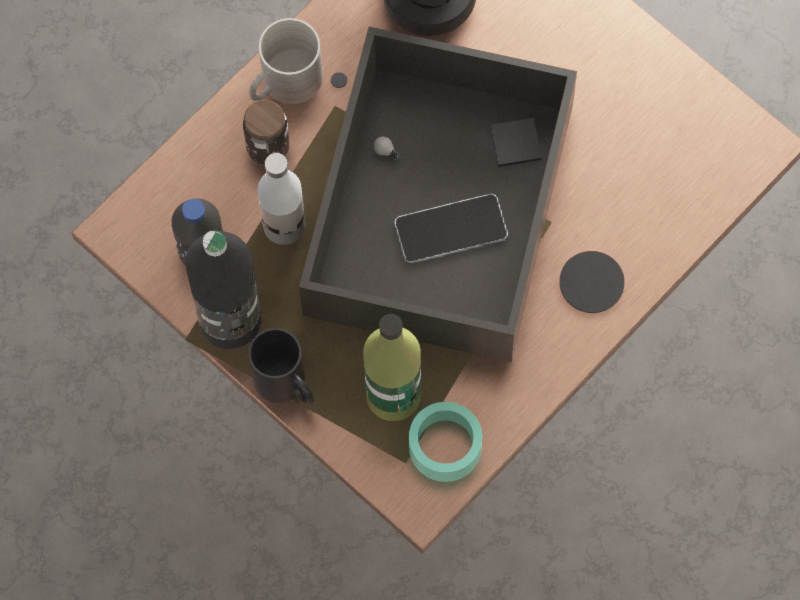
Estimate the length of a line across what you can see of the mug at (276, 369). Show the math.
Actual size ≈ 7.2 cm
Edges: (252, 376), (302, 363)
Size in the image = √((302 - 252)² + (376 - 363)²) = 52 px
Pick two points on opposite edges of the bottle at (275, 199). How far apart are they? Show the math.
Actual size ≈ 5.9 cm
Edges: (259, 201), (301, 196)
Size in the image = √((301 - 259)² + (201 - 196)²) = 42 px
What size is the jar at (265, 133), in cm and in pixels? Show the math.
Actual size ≈ 7.9 cm
Edges: (260, 100), (269, 154)
Size in the image = √((269 - 260)² + (154 - 100)²) = 55 px
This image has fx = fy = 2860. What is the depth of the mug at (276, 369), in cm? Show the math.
Distance from the camera = focal length × actual size / size in the image = 2860 × 7.2 / 52 = 396.0 cm
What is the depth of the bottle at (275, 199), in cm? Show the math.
Distance from the camera = focal length × actual size / size in the image = 2860 × 5.9 / 42 = 401.8 cm
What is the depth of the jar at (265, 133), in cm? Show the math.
Distance from the camera = focal length × actual size / size in the image = 2860 × 7.9 / 55 = 410.8 cm
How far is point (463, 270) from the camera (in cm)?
401.7
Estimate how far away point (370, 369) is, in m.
3.77
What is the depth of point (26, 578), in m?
4.55
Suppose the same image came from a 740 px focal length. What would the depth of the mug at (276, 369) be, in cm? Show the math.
Distance from the camera = focal length × actual size / size in the image = 740 × 7.2 / 52 = 102.5 cm
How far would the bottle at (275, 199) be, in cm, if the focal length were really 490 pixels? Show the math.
Distance from the camera = focal length × actual size / size in the image = 490 × 5.9 / 42 = 68.8 cm
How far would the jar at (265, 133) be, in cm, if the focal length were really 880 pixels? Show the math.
Distance from the camera = focal length × actual size / size in the image = 880 × 7.9 / 55 = 126.4 cm
